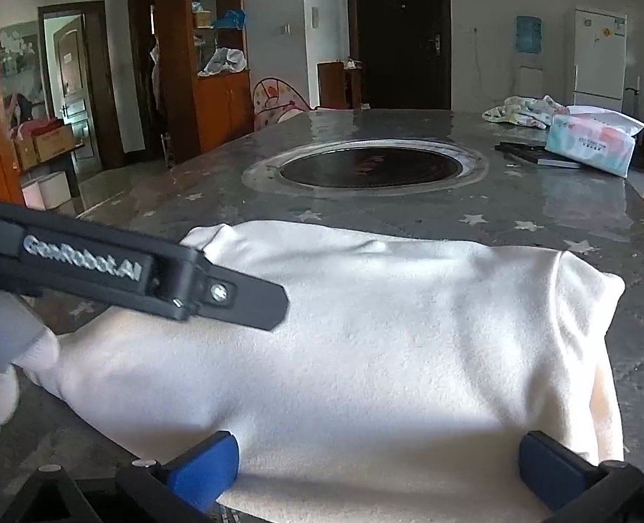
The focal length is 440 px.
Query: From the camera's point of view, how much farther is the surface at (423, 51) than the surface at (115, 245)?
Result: The gap is 403.3 centimetres.
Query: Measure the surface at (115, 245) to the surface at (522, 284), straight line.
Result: roughly 14.7 centimetres
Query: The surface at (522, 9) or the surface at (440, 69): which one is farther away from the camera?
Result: The more distant is the surface at (440, 69).
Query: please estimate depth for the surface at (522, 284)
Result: Looks like 16.2 centimetres.
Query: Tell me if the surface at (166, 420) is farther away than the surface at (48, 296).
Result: no
